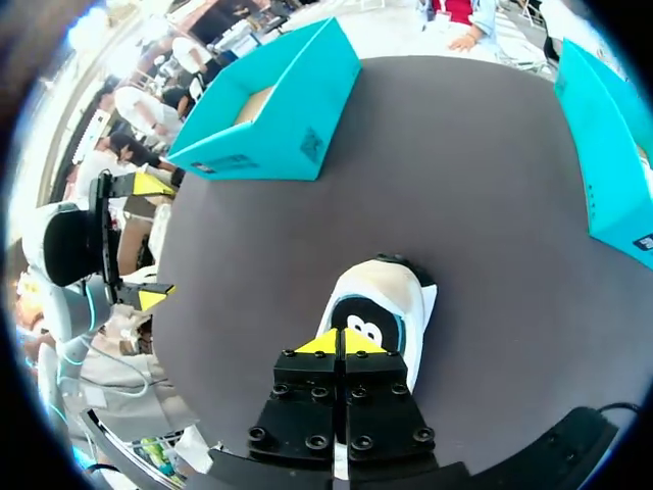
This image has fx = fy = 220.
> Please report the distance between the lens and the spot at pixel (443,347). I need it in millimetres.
202 millimetres.
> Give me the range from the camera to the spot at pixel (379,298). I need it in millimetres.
123 millimetres.
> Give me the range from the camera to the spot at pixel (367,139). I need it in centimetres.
28.8 centimetres.
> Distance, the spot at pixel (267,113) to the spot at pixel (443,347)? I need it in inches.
12.7 inches.
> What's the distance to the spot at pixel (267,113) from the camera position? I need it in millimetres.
192 millimetres.
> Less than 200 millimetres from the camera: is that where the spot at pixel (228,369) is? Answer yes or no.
No.
